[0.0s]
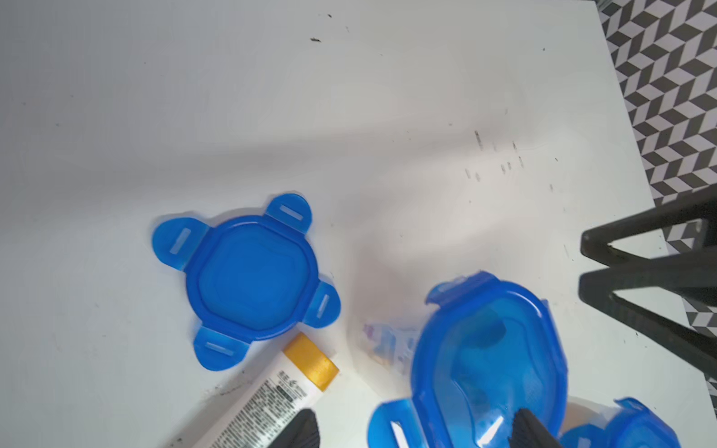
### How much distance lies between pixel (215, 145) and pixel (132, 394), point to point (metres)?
0.169 m

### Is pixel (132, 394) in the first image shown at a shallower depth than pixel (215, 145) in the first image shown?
yes

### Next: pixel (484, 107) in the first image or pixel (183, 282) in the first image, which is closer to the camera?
pixel (183, 282) in the first image

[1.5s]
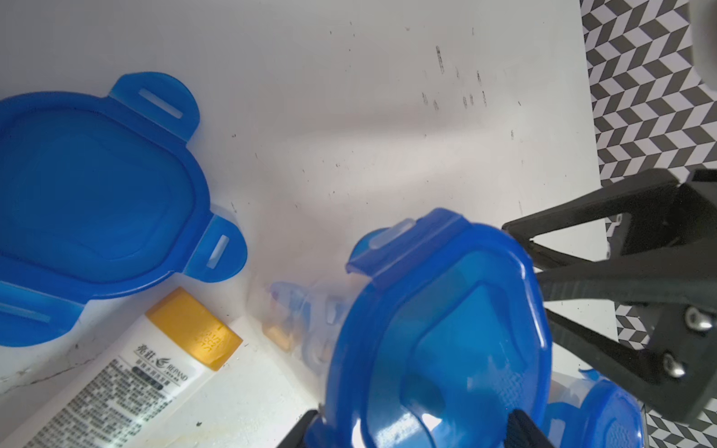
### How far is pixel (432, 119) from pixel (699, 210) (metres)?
0.203 m

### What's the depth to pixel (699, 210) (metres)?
0.108 m

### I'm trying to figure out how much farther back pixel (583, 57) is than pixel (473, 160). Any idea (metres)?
0.130 m

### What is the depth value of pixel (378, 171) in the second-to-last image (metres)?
0.294 m

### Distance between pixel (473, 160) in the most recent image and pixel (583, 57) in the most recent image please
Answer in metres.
0.312 m

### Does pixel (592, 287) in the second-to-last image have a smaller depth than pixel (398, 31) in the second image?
yes

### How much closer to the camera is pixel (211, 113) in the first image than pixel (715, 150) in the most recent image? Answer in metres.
0.106 m

